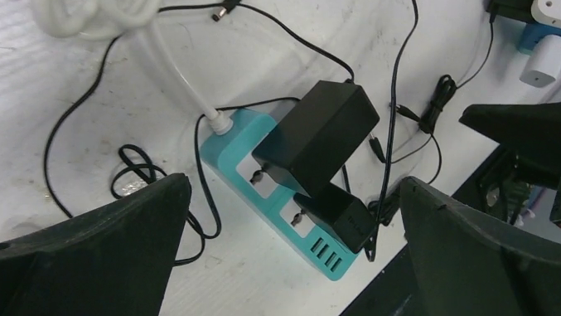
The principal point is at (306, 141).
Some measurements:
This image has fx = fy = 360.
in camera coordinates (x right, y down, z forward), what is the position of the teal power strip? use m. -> (-0.049, 0.005, 0.222)
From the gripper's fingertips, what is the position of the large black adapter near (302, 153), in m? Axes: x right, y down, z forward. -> (0.003, -0.010, 0.052)
